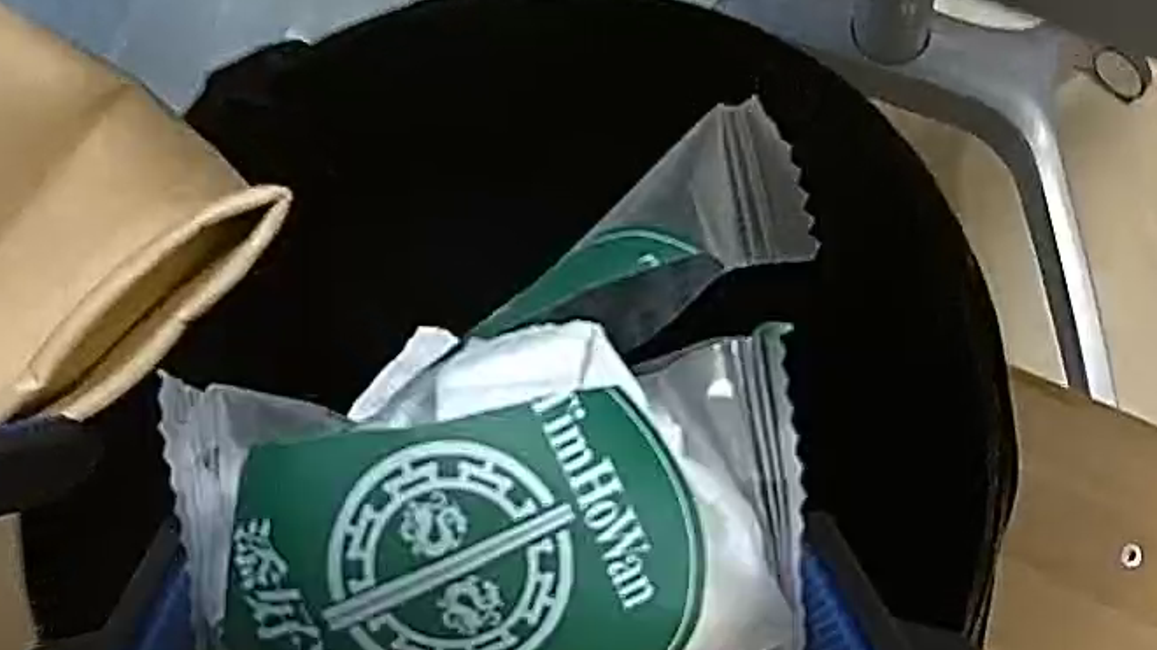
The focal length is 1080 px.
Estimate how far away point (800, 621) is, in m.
0.105
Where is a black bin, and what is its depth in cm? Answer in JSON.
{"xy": [444, 142], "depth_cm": 29.2}
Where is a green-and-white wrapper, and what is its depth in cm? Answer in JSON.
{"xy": [560, 538], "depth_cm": 10.0}
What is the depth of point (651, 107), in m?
0.267
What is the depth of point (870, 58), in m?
0.767
